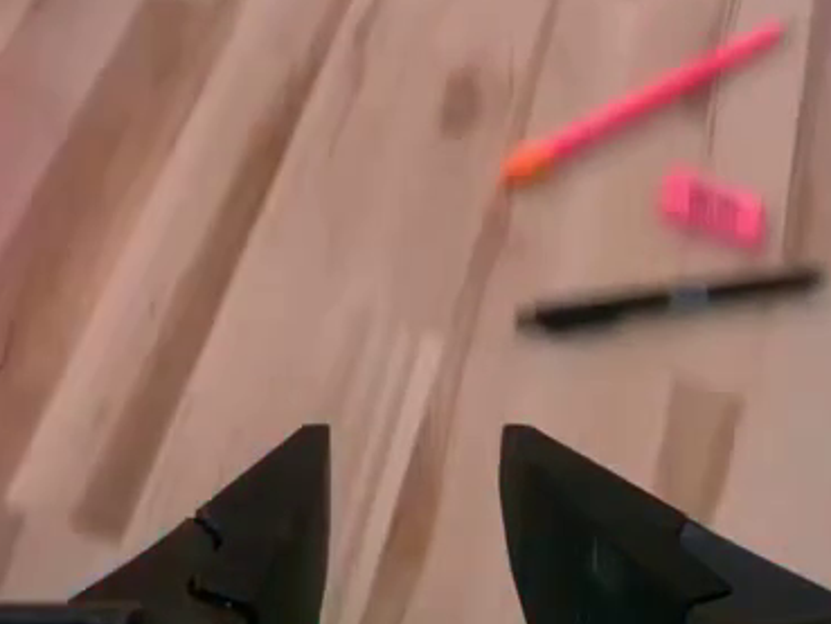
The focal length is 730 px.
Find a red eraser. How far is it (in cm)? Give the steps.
Position in the image: (712, 208)
Edges: (663, 190), (764, 228)
Span in pixels = √((764 - 663)² + (228 - 190)²) = 108 px
True span ≈ 4.8 cm
Distance = focal length · true span / span in pixels = 730 · 4.8 / 108 = 32.4 cm
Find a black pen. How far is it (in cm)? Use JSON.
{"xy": [687, 296], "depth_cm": 30.9}
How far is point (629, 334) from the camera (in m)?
0.304
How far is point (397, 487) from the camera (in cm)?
27.3
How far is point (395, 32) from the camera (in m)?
0.340
